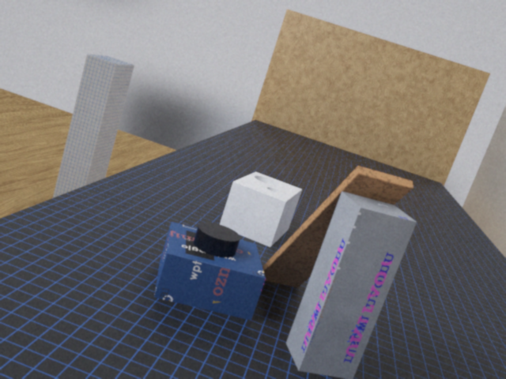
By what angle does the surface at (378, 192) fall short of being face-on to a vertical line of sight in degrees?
49
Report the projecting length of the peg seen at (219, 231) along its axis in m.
0.015
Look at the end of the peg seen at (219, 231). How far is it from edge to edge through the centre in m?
0.038
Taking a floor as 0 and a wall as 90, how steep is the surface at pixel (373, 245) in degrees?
90
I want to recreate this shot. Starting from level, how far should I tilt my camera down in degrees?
13
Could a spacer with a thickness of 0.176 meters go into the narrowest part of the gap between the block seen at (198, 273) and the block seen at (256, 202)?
no
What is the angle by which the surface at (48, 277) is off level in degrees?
0
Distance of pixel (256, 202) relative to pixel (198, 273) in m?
0.214
